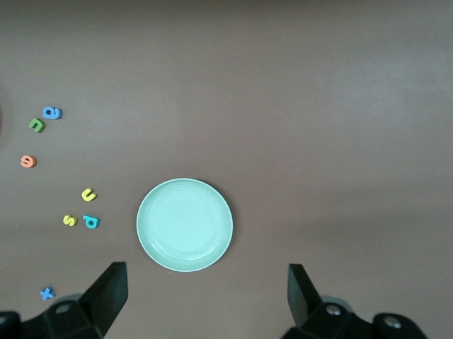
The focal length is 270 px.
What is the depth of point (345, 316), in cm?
10.1
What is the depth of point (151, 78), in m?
0.553
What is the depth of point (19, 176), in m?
0.582
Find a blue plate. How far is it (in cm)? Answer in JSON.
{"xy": [185, 219], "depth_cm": 57.9}
